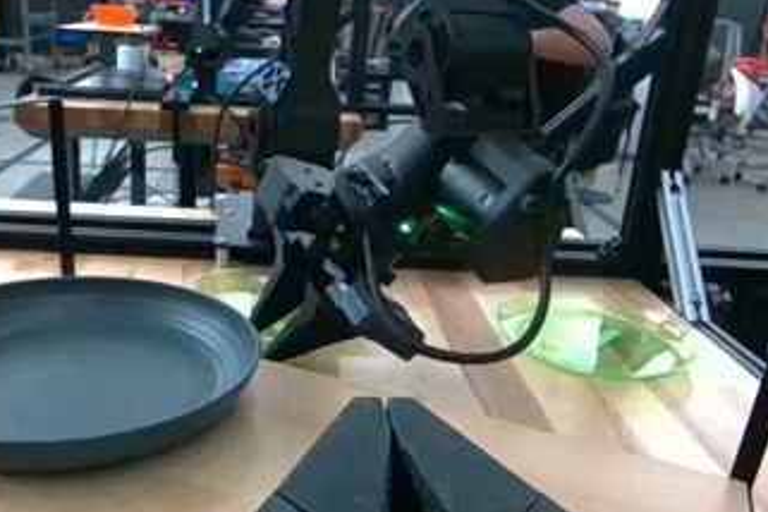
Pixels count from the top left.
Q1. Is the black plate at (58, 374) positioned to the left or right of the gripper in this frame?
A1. I'd say left.

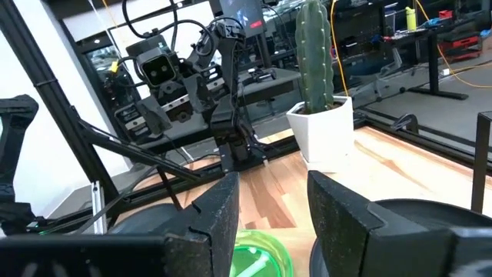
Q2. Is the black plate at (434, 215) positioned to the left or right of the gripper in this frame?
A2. I'd say right.

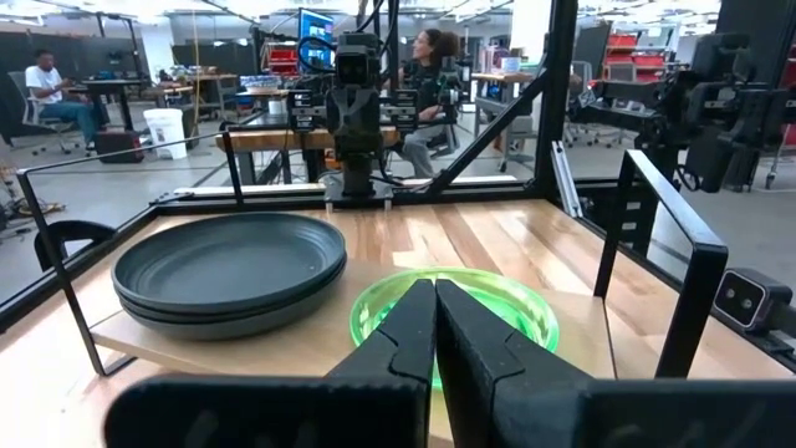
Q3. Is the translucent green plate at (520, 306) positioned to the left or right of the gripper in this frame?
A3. I'd say right.

